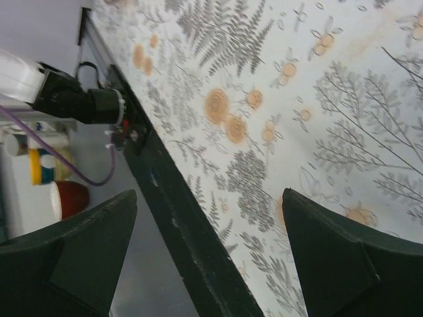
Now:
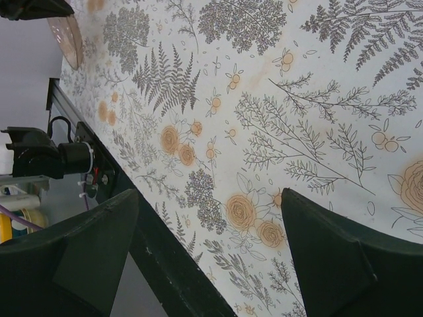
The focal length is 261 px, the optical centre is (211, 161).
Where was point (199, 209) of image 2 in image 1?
[242, 196]
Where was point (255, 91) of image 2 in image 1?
[355, 63]
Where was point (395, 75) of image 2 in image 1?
out of view
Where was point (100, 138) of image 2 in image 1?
[133, 88]
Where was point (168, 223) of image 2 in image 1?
[200, 201]
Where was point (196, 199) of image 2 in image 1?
[240, 185]
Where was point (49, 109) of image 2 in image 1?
[80, 44]
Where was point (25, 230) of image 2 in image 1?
[52, 169]
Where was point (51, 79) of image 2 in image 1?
[83, 9]
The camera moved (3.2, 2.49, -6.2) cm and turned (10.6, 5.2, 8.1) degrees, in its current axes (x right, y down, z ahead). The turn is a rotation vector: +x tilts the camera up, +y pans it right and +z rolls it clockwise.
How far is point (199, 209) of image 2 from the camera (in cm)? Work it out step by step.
Match in image 1: (242, 196)
Lens distortion: small
Without the rotation = (242, 196) rotated by (-10.6, -5.2, -8.1) degrees = (227, 243)
Disparity in y = 243 - 209 = 34 px
Pixels from centre = 243 - 161 = 82 px
Depth = (focal length · move down - pixels from centre · move ahead) / disparity = (261 · 2.49 - 82 · (-6.2)) / 34 = (649.89 - (-508.4)) / 34 = 1158.29 / 34 = 34.1 cm
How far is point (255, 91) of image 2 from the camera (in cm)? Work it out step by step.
Match in image 1: (355, 63)
Lens distortion: small
Without the rotation = (355, 63) rotated by (-10.6, -5.2, -8.1) degrees = (308, 102)
Disparity in x = 308 - 255 = 53 px
Pixels from centre = 308 - 211 = 97 px
Depth = (focal length · move right - pixels from centre · move ahead) / disparity = (261 · 3.2 - 97 · (-6.2)) / 53 = (835.2 - (-601.4)) / 53 = 1436.6 / 53 = 27.1 cm
